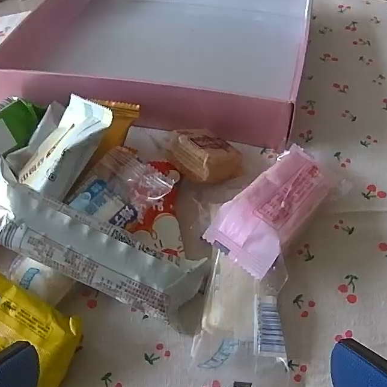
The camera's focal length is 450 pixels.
In this image, the depth of the pink packet at [274, 203] is roughly 236 mm.
Of the empty pink box at [136, 99] and the yellow packet at [4, 327], the more remote from the camera is the empty pink box.
For the pink packet at [274, 203], the width is 36 mm.
From the lens, the long silver packet at [88, 243] is about 222 mm away.
